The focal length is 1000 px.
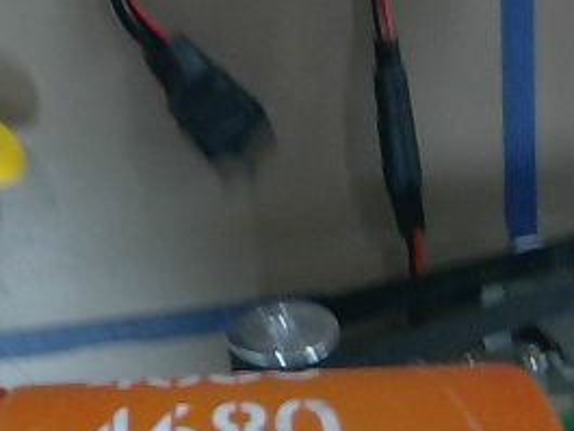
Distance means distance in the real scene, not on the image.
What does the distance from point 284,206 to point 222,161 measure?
0.96 inches

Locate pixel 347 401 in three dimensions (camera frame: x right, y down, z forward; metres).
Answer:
(0.008, 0.026, 0.147)

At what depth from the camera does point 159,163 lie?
11.71 inches

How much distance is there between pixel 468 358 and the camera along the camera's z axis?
26.9 cm

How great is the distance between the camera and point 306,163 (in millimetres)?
304

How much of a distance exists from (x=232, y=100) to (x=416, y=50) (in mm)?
58

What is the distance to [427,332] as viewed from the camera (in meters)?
0.26

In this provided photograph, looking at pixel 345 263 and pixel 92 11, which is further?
pixel 345 263

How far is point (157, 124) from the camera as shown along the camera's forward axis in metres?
0.29

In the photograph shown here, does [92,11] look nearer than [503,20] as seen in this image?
Yes

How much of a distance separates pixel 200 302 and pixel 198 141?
5.8 centimetres

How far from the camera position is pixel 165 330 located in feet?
1.04

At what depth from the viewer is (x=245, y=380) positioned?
0.496 ft

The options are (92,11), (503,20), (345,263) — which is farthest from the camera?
(345,263)

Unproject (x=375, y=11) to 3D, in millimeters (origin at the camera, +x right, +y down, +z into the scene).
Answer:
(26, -59, 289)

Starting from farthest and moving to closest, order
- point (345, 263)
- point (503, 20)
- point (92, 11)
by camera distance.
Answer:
point (345, 263)
point (503, 20)
point (92, 11)

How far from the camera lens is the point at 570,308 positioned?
27.8cm

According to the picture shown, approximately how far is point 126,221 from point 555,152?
0.13m

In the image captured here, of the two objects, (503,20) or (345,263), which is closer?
(503,20)

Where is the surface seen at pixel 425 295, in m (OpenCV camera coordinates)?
(0.036, 0.021, 0.272)

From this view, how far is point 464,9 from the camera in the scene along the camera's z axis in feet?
0.97

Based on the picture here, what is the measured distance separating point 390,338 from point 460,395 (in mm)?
107

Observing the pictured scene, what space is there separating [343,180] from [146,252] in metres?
0.06
